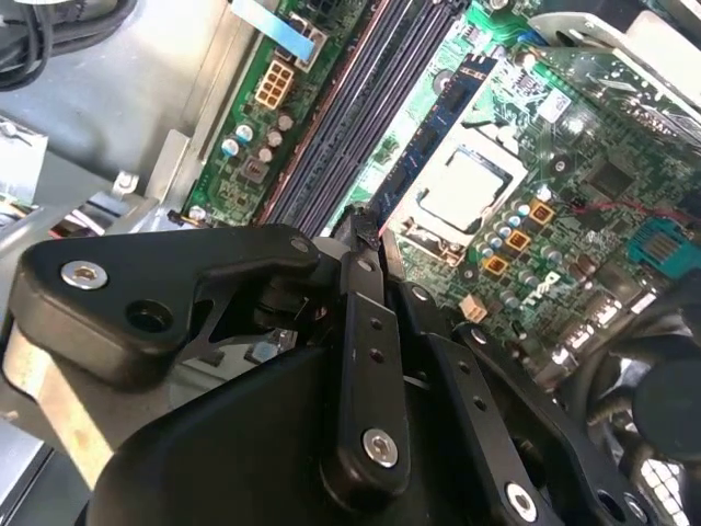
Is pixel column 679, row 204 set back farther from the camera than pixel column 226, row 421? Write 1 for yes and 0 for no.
1
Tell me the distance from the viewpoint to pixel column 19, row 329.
About 0.067 m from the camera.
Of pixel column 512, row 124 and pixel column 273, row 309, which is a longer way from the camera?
The more distant is pixel column 512, row 124.
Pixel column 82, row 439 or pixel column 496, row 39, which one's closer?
It's pixel column 82, row 439.
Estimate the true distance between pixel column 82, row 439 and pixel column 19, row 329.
Around 0.020 m.
